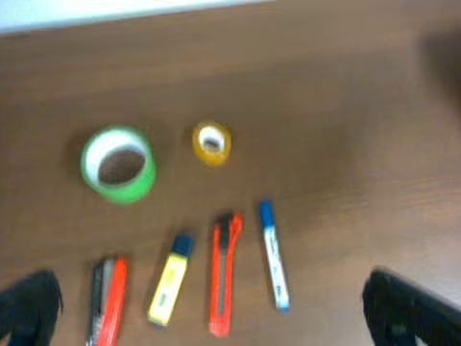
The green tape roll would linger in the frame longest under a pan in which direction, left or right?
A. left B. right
A
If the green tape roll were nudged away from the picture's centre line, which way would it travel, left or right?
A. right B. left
B
